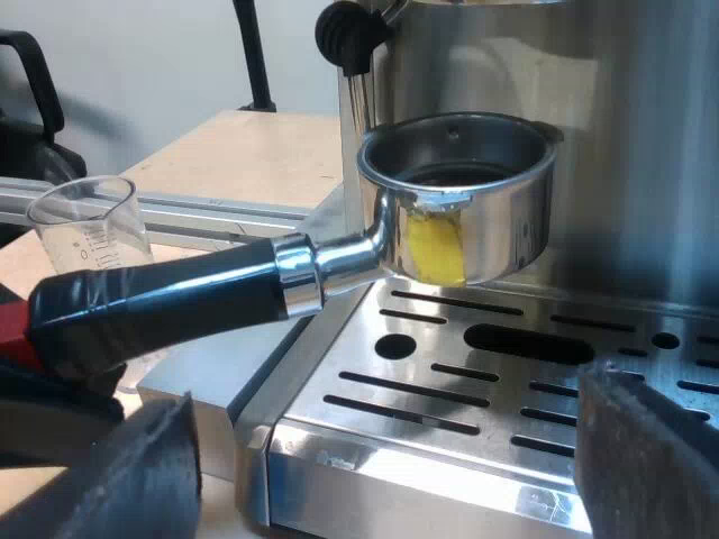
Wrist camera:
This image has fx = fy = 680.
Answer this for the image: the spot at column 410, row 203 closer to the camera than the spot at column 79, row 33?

yep

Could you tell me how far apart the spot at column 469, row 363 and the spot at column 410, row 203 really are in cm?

Just about 12.4 centimetres.

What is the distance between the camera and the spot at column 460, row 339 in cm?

30.9 centimetres or so.

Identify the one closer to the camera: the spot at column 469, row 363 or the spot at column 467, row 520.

I'd say the spot at column 467, row 520.

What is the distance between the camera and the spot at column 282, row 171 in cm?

That's 63.1 centimetres.

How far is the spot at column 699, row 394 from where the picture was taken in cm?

Somewhere near 26.8 centimetres.

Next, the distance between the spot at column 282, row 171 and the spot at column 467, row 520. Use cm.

Around 44.4 centimetres, point to point.

